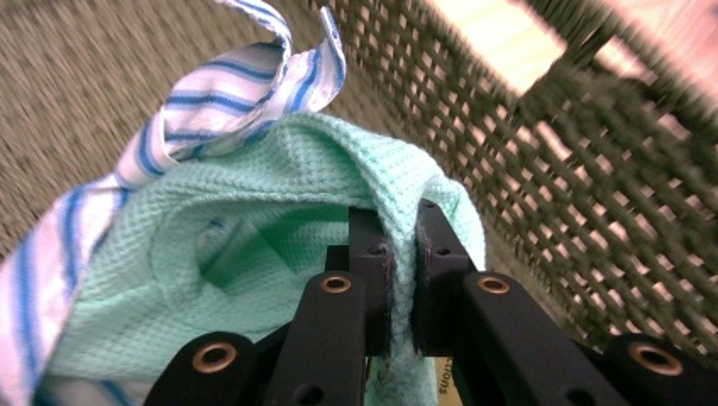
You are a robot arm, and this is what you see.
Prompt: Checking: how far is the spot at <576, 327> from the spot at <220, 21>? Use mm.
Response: The segment joining the spot at <576, 327> and the spot at <220, 21> has a length of 266 millimeters.

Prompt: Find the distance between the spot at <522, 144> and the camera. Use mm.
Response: In camera coordinates, the spot at <522, 144> has a depth of 162 millimeters.

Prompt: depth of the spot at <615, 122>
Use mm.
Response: The spot at <615, 122> sits 125 millimeters from the camera.

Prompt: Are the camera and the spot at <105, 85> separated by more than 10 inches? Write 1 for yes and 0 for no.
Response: 0

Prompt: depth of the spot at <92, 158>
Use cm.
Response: The spot at <92, 158> appears at a camera distance of 17.2 centimeters.

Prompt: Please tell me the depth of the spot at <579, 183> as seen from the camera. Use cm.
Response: The camera is separated from the spot at <579, 183> by 14.9 centimeters.

